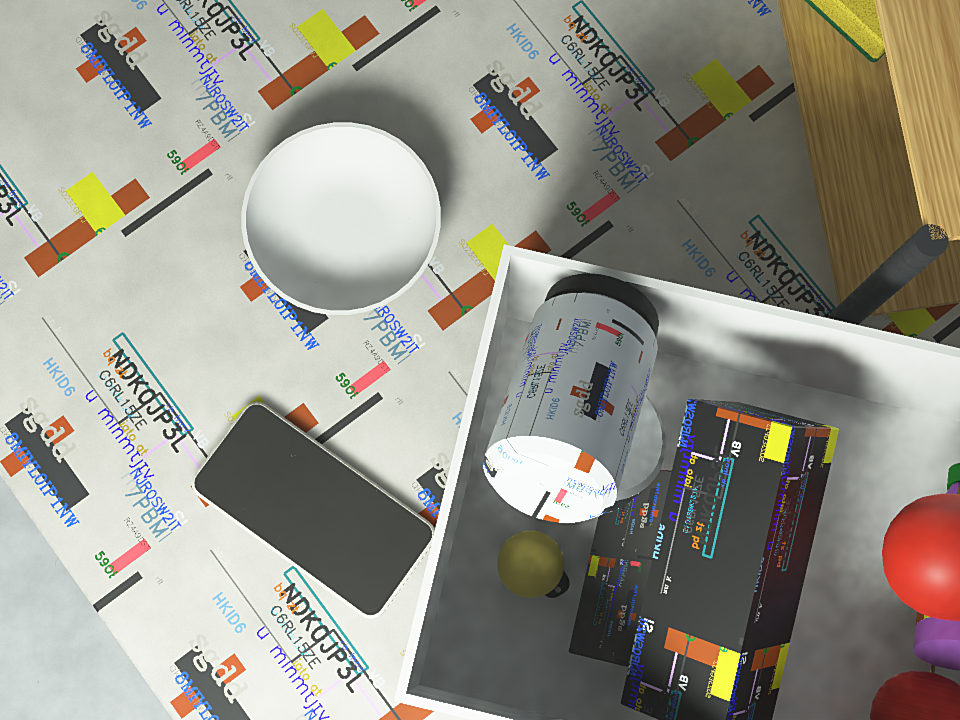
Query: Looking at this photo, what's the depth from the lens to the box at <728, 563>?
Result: 84.7 cm
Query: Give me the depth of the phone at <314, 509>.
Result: 99.9 cm
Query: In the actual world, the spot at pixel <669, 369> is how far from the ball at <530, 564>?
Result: 16.9 cm
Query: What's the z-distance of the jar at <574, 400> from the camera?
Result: 79.7 cm
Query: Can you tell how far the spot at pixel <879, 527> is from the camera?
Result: 100.0 cm
